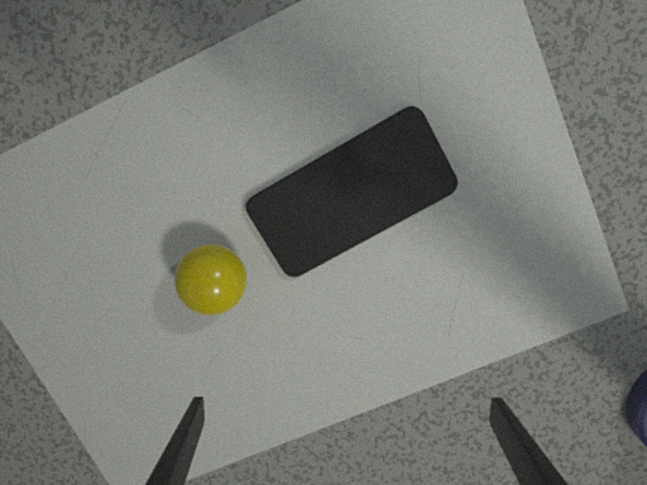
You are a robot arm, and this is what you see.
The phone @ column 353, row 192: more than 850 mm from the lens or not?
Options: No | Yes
No
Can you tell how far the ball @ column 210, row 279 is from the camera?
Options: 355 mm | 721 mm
355 mm
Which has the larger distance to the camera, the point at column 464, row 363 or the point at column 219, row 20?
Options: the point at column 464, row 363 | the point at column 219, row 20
the point at column 464, row 363
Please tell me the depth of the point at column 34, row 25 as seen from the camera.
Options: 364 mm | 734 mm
364 mm
